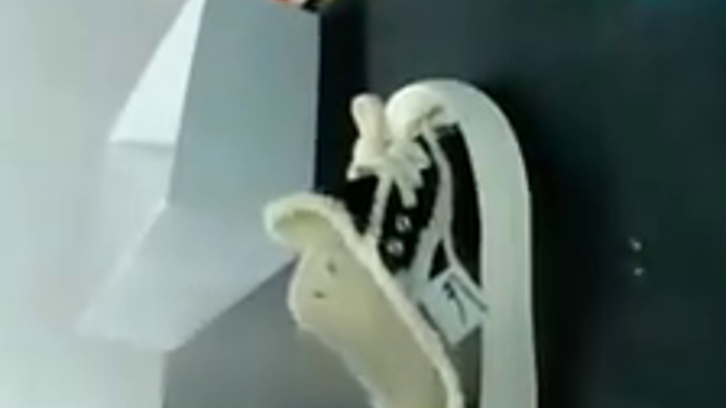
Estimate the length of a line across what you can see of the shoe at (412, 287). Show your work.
Actual size: about 13.7 cm
Edges: (289, 292), (529, 283)
Size in pixels = sqrt((529 - 289)^2 + (292 - 283)^2) = 240 px
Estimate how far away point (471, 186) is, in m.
0.395
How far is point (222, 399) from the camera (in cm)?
70.1
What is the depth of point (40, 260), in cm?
162.3
